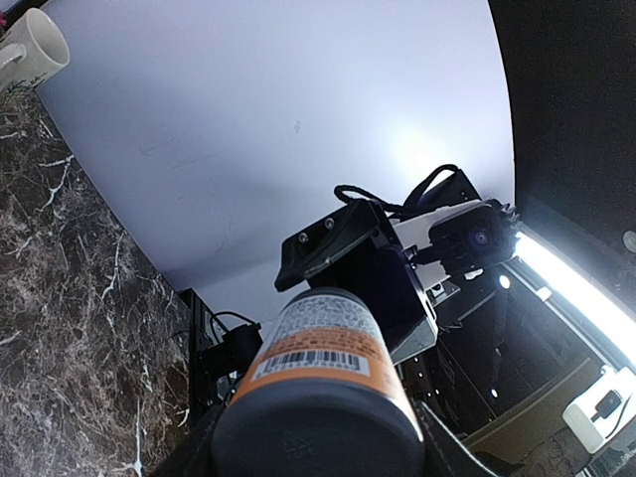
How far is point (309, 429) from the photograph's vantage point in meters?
0.064

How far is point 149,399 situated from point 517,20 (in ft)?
10.509

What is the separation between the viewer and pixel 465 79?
682mm

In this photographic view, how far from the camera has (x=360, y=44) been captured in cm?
59.8

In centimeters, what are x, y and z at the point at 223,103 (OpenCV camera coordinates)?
(-16.3, -25.7, 59.8)

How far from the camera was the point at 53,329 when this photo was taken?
0.995ft

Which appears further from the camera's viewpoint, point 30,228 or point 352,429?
point 30,228

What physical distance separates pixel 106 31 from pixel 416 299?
25.85 inches

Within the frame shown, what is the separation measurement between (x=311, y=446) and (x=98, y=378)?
15.66 inches

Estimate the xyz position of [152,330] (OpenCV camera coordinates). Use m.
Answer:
(-0.266, 0.153, 0.525)

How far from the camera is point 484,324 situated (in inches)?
160.31

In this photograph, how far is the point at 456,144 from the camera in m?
0.765

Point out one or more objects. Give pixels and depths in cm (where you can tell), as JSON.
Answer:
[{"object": "bottle", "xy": [324, 368], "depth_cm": 7.3}, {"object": "cream mug", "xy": [36, 44]}]

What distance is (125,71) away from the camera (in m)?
0.512

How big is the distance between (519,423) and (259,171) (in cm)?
247.1

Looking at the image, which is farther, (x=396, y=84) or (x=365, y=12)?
(x=396, y=84)

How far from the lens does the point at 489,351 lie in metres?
4.158

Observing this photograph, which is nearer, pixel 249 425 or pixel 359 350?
pixel 249 425
